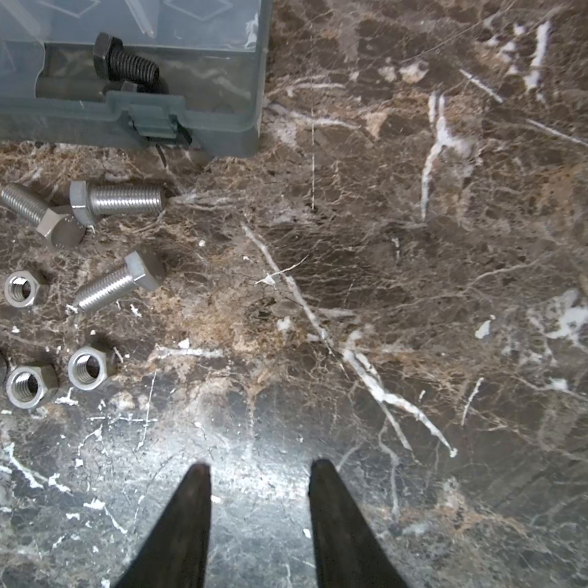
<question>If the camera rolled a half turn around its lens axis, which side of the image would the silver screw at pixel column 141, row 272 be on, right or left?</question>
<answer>Right.</answer>
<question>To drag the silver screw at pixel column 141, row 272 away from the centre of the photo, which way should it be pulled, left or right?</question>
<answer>Left.</answer>
